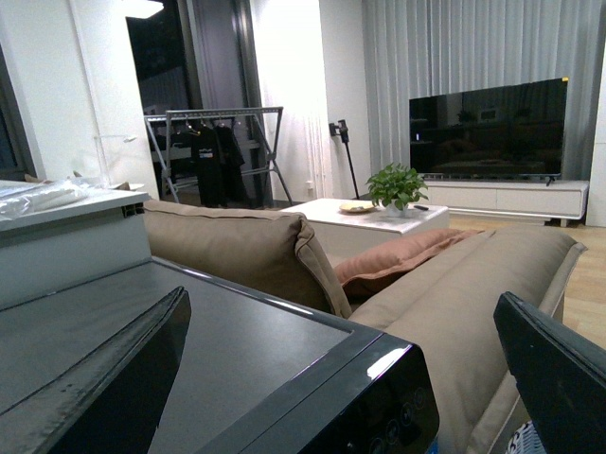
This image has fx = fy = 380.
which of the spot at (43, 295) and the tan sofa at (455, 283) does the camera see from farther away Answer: the tan sofa at (455, 283)
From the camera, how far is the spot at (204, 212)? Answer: 38.9 in
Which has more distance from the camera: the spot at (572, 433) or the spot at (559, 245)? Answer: the spot at (559, 245)
